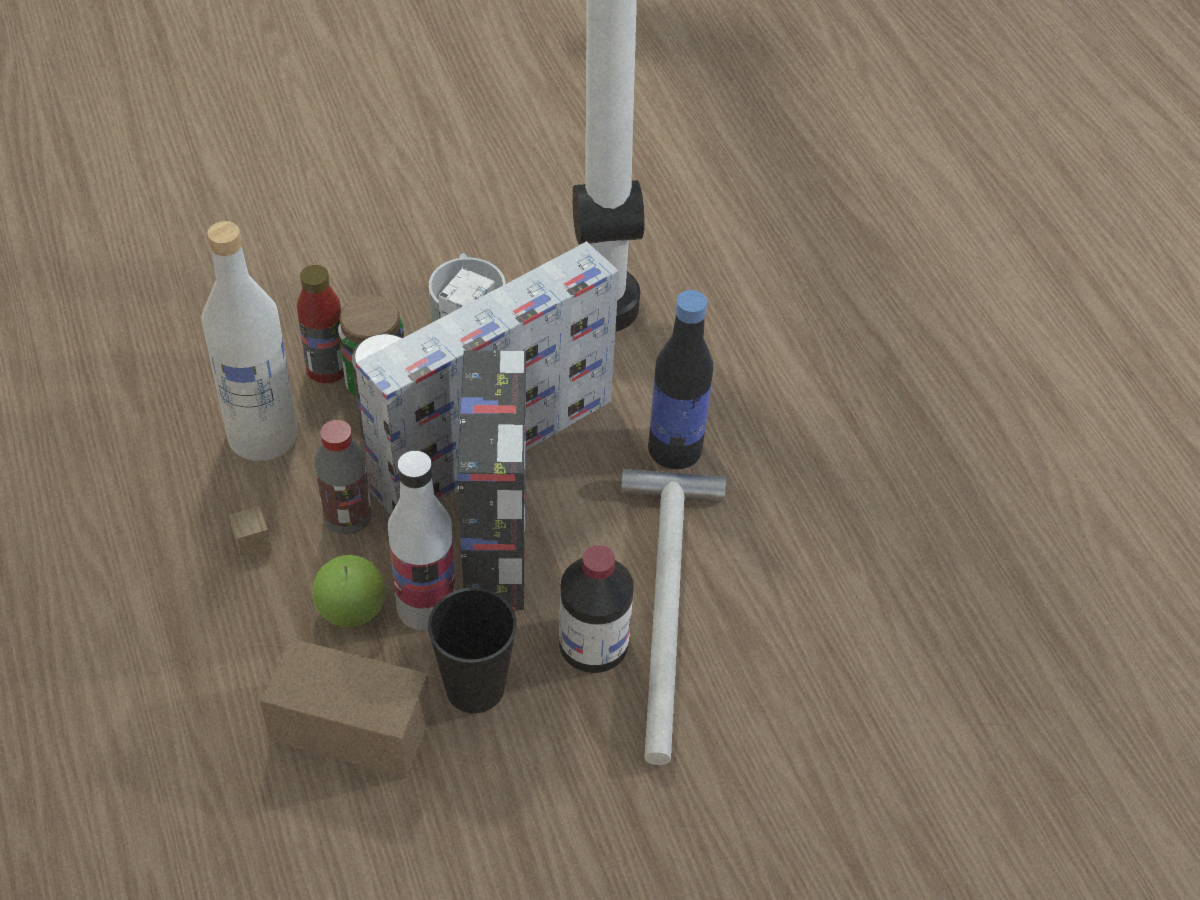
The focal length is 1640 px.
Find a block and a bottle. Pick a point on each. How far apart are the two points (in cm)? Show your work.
Block: pixel (250, 531), depth ≈ 166.7 cm
Bottle: pixel (342, 480), depth ≈ 163.7 cm
Offset in the image plane ≈ 11.2 cm
Depth offset = 166.7 - 163.7 = 3.0 cm
Total distance = sqrt(offset in the image plane^2 + depth offset^2) = sqrt(11.2^2 + 3.0^2) = 11.6 cm
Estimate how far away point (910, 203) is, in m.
2.062
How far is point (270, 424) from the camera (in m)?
1.726
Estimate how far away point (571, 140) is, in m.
2.114
